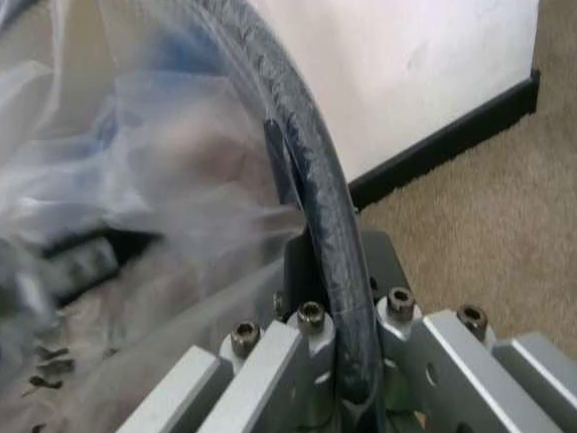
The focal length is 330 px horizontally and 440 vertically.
Pixel <462, 280> sits 42.6 centimetres from the camera.
Measured from the camera, the farther of pixel <458, 255> and pixel <287, 347> is pixel <458, 255>.
From the viewpoint of this photo, pixel <490, 3> is 41.7 centimetres away.
In camera coordinates, pixel <538, 0> has a depth of 43.1 centimetres.
As the crow flies, pixel <287, 347> to pixel <538, 0> is 54.3 centimetres.
Of pixel <376, 62> and pixel <340, 290>, the one sitting further away is pixel <376, 62>.
